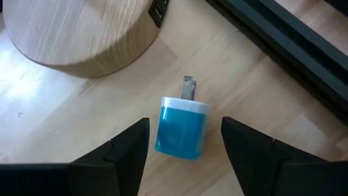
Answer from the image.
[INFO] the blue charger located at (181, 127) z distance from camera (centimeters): 11
